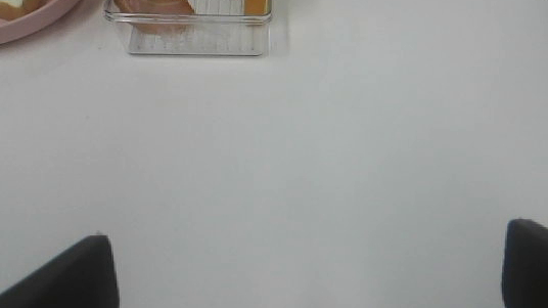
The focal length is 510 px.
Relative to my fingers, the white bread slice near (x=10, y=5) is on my left.
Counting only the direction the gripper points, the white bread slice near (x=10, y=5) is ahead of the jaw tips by 0.35 metres.
